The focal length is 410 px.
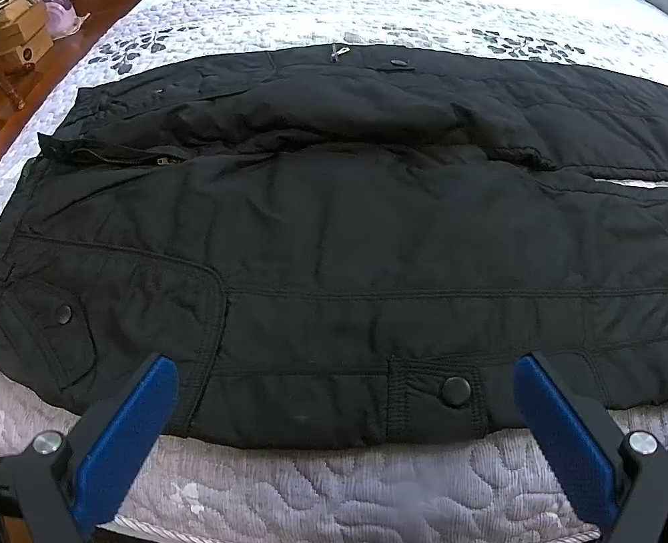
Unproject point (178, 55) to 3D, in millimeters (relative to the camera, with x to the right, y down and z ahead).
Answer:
(-196, -264, 433)

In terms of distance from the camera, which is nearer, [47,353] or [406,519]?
[406,519]

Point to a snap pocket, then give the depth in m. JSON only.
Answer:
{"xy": [454, 394], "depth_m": 0.203}

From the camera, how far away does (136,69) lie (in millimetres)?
424

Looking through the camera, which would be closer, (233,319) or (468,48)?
(233,319)

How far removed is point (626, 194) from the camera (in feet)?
0.90

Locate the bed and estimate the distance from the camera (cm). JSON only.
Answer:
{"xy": [344, 487], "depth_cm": 18.8}

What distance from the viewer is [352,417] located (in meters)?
0.20

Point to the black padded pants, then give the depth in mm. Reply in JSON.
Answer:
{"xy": [377, 234], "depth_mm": 254}

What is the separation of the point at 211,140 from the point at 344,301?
16.7cm

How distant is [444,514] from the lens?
0.590 ft

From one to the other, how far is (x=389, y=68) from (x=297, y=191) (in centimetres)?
17.8

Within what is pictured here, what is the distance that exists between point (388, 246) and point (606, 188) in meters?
0.20

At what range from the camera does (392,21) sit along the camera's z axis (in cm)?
47.4

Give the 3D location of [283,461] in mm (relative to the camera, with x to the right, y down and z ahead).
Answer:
(-26, 99, 197)

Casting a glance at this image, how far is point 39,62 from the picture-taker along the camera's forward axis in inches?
57.05

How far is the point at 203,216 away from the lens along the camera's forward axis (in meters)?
0.26

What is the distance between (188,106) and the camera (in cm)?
29.8

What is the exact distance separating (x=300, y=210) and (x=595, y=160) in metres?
0.26

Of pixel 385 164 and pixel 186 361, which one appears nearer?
pixel 186 361
